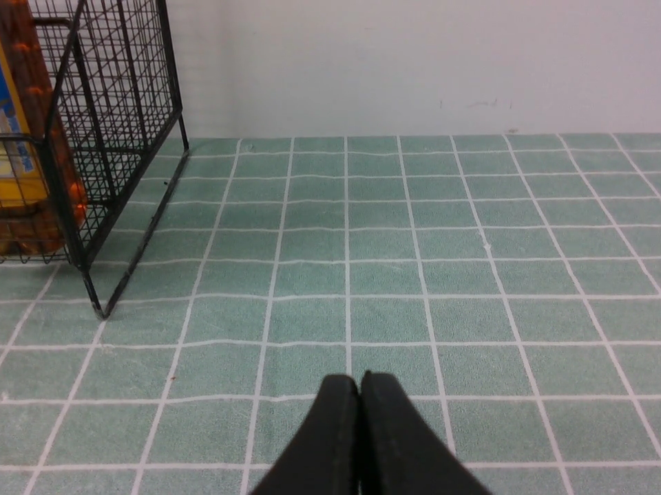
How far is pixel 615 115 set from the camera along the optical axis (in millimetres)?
567

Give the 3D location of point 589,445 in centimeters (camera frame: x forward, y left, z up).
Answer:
(29.6, -12.3, -9.4)

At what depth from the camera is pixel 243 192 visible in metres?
0.513

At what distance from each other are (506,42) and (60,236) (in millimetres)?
388

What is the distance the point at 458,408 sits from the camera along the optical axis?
31.8 cm

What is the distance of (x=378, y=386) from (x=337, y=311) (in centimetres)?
27.9

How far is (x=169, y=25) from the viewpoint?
51.0 centimetres

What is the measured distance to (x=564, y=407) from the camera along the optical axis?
1.033ft

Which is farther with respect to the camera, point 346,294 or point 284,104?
point 284,104

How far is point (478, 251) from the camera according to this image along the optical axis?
43.0cm

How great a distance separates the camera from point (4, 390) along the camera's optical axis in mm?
342

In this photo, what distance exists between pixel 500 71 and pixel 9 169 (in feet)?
1.316

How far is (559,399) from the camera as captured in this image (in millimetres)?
318

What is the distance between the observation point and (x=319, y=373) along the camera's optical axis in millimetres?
342

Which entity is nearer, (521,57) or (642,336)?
(642,336)

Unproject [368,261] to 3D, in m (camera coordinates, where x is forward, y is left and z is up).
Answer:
(0.427, -0.026, -0.010)

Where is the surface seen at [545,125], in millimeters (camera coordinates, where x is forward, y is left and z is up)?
(576, -198, 112)

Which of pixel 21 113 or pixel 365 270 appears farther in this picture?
pixel 365 270

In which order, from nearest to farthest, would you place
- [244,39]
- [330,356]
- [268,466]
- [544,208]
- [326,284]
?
[268,466] → [330,356] → [326,284] → [544,208] → [244,39]

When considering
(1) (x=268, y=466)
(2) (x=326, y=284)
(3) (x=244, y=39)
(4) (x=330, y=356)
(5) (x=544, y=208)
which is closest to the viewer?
(1) (x=268, y=466)

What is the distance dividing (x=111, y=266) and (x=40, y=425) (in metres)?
0.132

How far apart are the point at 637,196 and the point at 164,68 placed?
39.2cm

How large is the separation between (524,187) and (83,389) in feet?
1.160
